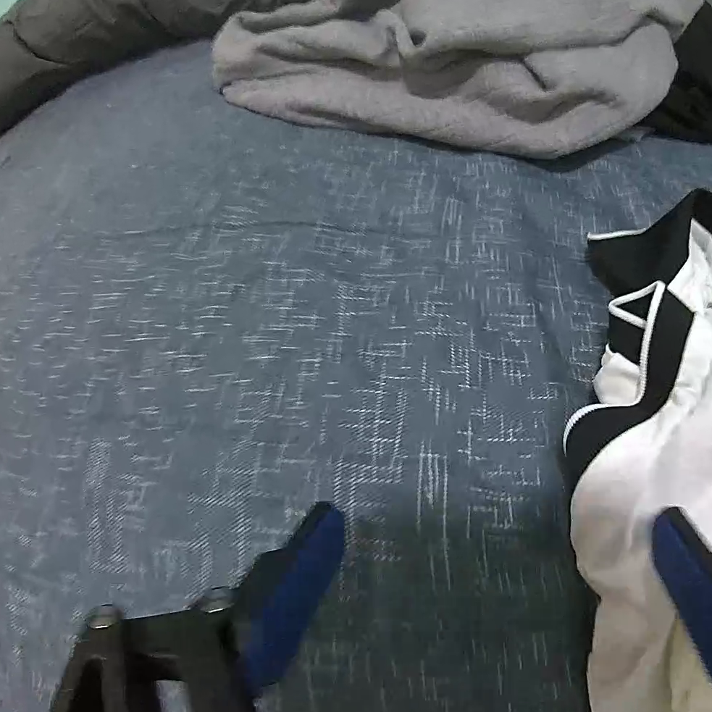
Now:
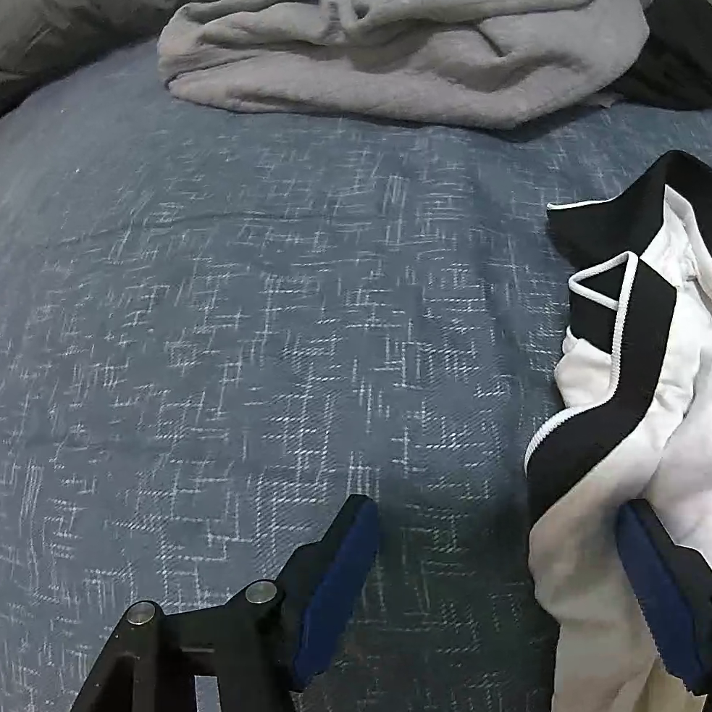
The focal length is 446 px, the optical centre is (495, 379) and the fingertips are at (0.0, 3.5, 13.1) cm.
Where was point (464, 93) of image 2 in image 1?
[511, 124]
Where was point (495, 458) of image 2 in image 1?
[546, 451]
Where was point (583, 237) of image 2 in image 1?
[618, 265]
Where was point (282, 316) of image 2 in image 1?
[355, 320]
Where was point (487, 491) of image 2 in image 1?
[538, 479]
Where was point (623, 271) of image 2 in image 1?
[651, 297]
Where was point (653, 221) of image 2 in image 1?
[680, 253]
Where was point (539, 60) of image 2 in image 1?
[579, 96]
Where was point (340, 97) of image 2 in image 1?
[397, 119]
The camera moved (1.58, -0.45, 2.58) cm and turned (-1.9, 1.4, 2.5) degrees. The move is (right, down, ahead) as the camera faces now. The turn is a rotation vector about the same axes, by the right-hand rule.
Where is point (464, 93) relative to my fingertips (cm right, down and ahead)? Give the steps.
Match in image 1: (511, 124)
Lens distortion: too large to triangulate
Depth ≈ 23.8 cm
Right of the camera ≈ -2.0 cm
Down from the camera ≈ -18.0 cm
From the fingertips = (right, down, depth) − fingertips = (-2.0, -18.0, 23.8) − (0.0, 3.5, 13.1) = (-2.0, -21.5, 10.7) cm
Between the fingers? no
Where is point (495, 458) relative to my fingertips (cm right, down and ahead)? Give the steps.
Match in image 1: (546, 451)
Lens distortion: small
Without the rotation = (546, 451) rotated by (1.9, -1.4, -2.5) degrees = (538, 434)
Disparity in x = 538 − 495 = 43 px
Pixels from centre = 538 − 495 = 43 px
Depth = (focal length × move right − pixels from centre × move ahead) ÷ disparity = (446 × 1.58 − 43 × 2.58) ÷ 43 = (704.68 − 110.94) ÷ 43 = 593.74 ÷ 43 = 13.8 cm
Right of the camera = (x − centre x) × depth ÷ focal length = (495 − 495) × 13.8 ÷ 446 = 0.0 cm
Down from the camera = (y − centre y) × depth ÷ focal length = (458 − 379) × 13.8 ÷ 446 = 2.4 cm
From the fingertips = (right, down, depth) − fingertips = (0.0, 2.4, 13.8) − (0.0, 3.5, 13.1) = (0.0, -1.1, 0.7) cm
Between the fingers? maybe
